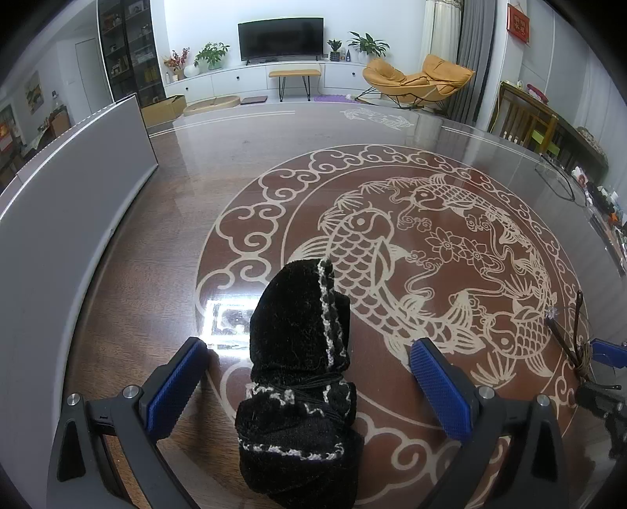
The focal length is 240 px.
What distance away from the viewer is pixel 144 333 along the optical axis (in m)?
0.14

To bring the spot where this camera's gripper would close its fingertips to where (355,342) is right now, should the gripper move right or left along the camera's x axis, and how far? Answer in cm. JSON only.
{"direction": "right", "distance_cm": 2.8}

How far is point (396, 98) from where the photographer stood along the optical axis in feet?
4.89

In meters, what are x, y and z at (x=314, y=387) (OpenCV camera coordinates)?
(0.002, 0.041, 0.079)

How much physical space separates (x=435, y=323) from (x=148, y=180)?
353mm

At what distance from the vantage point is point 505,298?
14.8 cm

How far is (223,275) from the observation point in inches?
6.50

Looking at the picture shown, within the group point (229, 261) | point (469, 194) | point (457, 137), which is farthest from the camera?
point (457, 137)

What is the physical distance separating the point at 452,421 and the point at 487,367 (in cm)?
8.6

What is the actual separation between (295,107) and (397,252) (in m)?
0.39

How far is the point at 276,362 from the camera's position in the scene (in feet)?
0.28

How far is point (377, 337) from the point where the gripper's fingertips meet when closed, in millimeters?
42

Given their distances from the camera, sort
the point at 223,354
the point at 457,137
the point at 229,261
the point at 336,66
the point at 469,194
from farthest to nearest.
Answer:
the point at 336,66, the point at 457,137, the point at 469,194, the point at 229,261, the point at 223,354

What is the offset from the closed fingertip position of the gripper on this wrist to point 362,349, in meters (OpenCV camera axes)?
(0.031, 0.010, 0.002)

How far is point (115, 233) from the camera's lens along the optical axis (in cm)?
19.8

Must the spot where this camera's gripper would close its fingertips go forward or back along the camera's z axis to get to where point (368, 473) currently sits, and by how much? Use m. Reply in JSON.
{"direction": "back", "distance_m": 0.041}

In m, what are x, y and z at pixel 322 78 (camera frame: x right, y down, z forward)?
(0.146, -2.124, 2.010)

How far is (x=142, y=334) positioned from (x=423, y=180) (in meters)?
0.31

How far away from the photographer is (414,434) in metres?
0.10

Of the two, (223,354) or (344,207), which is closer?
(223,354)

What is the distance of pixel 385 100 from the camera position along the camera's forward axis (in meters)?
1.96

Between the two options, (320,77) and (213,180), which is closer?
(213,180)

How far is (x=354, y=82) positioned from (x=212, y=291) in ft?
9.42

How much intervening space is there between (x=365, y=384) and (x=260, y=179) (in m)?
0.21

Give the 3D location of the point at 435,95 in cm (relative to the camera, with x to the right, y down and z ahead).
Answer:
(101.1, -141.1, 133.9)

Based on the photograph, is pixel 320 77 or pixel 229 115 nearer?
pixel 229 115

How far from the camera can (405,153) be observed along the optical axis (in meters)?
0.28
